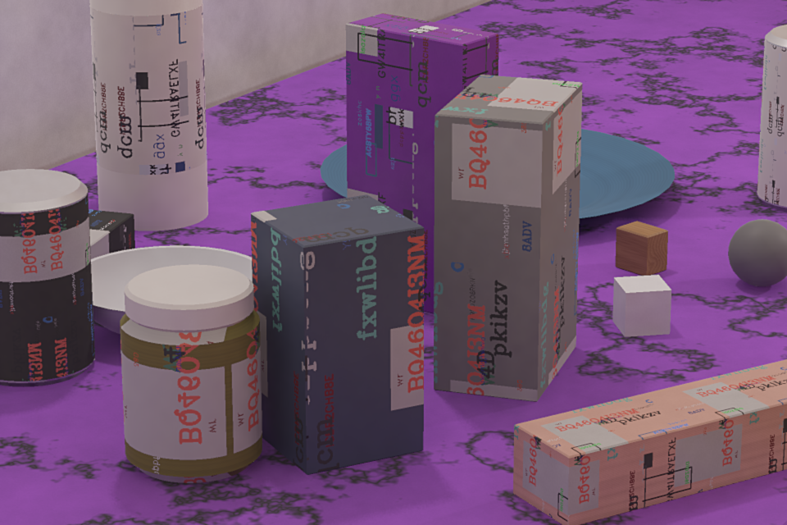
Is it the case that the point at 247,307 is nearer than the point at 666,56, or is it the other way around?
the point at 247,307

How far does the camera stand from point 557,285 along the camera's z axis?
137.5cm

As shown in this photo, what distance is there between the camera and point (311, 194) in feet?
5.68

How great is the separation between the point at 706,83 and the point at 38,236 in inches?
32.70

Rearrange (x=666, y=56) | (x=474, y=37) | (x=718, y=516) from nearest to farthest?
(x=718, y=516) < (x=474, y=37) < (x=666, y=56)

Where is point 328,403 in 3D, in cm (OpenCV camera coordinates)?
(-3.4, 7.3, 125.4)

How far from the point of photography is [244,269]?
1498 mm

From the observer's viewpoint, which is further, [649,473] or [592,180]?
[592,180]

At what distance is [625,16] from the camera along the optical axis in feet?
7.41

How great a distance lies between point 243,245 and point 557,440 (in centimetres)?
46.5

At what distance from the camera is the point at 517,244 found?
1330 millimetres

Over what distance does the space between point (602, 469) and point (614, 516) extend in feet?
0.10

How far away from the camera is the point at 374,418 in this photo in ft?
4.17

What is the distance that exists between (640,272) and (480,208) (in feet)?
0.85

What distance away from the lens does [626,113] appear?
1.94 m

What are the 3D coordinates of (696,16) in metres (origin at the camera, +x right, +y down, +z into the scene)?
(0.283, -0.230, 2.259)

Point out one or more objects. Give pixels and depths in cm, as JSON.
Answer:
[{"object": "ball", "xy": [759, 253], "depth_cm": 151.7}, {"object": "box", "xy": [506, 235], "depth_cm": 133.1}]

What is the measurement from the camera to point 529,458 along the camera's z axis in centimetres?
121.9
